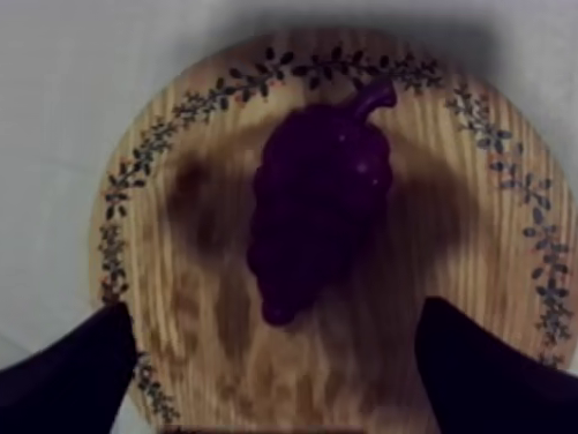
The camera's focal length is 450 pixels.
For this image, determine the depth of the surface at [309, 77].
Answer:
From the lens, the surface at [309, 77] is about 23.0 cm away.
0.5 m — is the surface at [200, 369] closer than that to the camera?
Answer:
Yes.
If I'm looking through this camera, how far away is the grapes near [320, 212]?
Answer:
The grapes near [320, 212] lies at roughly 19.8 cm from the camera.
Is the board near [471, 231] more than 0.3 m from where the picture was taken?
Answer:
No.
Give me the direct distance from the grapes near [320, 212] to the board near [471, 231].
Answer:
The grapes near [320, 212] and the board near [471, 231] are 8.4 cm apart.
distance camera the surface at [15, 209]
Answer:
Measured from the camera, the surface at [15, 209] is 30.3 cm away.
